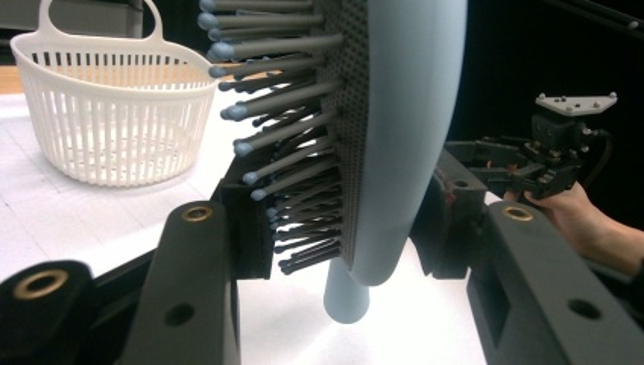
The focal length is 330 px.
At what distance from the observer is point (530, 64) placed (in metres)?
0.95

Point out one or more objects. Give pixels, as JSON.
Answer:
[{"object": "grey bristles", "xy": [292, 158]}]

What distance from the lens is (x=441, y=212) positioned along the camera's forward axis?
0.279ft

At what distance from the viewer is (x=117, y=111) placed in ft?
0.76

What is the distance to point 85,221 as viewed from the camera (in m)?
0.24

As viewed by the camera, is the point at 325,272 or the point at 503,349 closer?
the point at 503,349

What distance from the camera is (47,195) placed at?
24.8 centimetres

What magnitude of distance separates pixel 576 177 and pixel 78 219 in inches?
18.17

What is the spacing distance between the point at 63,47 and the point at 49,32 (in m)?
0.01

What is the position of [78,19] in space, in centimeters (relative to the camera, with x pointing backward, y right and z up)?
(-140.8, -105.2, 70.5)

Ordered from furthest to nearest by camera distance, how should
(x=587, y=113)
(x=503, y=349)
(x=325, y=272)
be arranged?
(x=587, y=113) > (x=325, y=272) > (x=503, y=349)

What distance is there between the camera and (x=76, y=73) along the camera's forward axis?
0.899ft

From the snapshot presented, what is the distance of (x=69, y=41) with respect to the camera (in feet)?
0.84

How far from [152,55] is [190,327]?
1.083ft

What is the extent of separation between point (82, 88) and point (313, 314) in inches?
8.80

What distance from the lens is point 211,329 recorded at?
0.05 m

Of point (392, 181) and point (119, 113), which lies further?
point (119, 113)

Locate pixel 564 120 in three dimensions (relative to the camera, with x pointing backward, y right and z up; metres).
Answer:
(-0.335, 0.248, 0.064)
